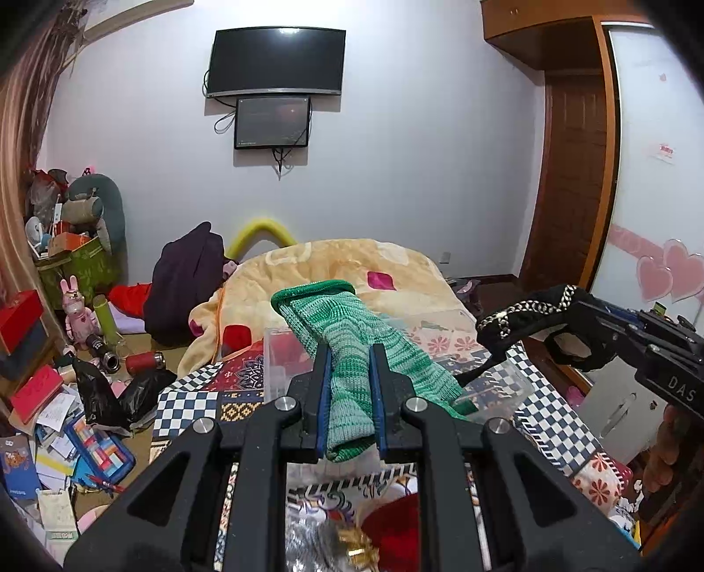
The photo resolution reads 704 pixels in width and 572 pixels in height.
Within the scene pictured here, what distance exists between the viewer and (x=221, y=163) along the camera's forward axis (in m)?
1.26

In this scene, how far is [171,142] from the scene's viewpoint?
43.31 inches

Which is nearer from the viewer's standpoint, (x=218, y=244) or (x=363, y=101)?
(x=218, y=244)

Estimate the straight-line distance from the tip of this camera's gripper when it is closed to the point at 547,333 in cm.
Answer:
13.8

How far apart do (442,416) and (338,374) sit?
53 millimetres

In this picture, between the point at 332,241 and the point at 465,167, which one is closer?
the point at 332,241

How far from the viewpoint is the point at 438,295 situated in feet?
2.72

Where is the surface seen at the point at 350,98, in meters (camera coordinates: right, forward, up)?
(-0.010, 1.278, 1.056)

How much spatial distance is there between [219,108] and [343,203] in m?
0.93

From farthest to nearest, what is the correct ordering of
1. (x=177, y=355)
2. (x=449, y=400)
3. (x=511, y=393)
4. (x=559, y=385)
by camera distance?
(x=559, y=385) → (x=177, y=355) → (x=511, y=393) → (x=449, y=400)

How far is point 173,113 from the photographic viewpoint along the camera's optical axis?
1025 millimetres

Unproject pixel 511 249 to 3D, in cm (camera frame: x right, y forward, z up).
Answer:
(142.6, 212.6, 31.4)

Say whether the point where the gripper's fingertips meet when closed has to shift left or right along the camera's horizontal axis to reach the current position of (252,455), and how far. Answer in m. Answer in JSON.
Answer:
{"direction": "left", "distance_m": 0.025}

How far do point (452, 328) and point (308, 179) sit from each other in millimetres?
1328

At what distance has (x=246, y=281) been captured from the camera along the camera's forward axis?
76.5 centimetres

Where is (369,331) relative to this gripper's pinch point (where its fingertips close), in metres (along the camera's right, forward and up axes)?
(0.009, 0.009, 0.010)

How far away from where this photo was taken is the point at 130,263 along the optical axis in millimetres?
1296

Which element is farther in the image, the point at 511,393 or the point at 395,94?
the point at 395,94

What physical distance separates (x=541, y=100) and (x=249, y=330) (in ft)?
8.83

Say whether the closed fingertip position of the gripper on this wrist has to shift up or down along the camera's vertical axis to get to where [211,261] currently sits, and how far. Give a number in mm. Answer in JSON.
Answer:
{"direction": "up", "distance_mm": 108}

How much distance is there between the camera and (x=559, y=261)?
169.1 cm

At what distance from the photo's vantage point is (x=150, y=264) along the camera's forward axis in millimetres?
1349

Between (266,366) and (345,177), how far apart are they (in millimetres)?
1433

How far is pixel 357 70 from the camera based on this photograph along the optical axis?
3.943 ft

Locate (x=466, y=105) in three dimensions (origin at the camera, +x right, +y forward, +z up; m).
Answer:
(0.780, 1.442, 1.228)

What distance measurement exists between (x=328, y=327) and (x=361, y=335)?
1.8 cm

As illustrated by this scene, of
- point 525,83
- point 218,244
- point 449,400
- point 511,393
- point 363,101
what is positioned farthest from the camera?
point 525,83
